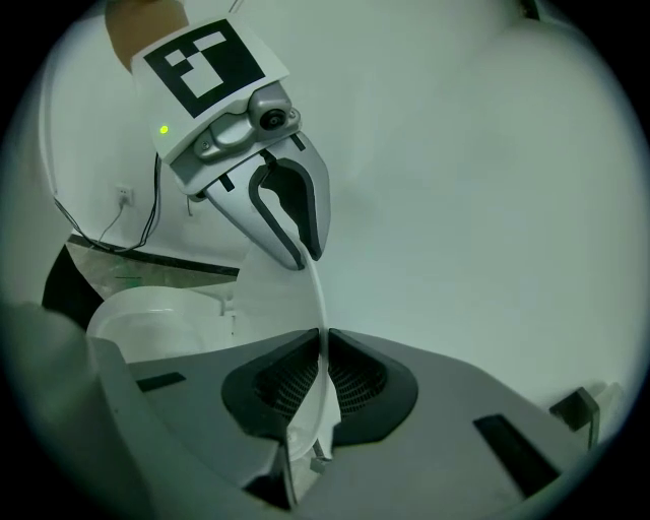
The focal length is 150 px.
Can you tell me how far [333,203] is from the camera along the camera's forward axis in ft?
2.543

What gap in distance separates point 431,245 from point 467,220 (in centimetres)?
12.3

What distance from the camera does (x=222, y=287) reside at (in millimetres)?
418

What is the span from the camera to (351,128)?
49.8 centimetres

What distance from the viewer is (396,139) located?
52.8cm

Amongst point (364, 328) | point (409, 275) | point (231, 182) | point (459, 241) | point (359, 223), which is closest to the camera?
point (231, 182)

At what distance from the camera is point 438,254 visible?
1.226ft

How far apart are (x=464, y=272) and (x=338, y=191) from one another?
0.619 meters

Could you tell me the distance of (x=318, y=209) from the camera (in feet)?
0.438

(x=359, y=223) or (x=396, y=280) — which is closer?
(x=396, y=280)

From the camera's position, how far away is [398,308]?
0.433 meters

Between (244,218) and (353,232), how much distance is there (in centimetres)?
56.0

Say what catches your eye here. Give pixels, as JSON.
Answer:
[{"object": "seat", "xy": [152, 311]}]

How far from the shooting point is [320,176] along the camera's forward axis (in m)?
0.127

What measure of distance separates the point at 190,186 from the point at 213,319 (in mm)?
410

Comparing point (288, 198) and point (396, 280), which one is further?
point (396, 280)

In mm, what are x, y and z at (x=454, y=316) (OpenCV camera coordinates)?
(328, 153, 309)

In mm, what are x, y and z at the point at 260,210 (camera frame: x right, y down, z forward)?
(-50, -35, 111)
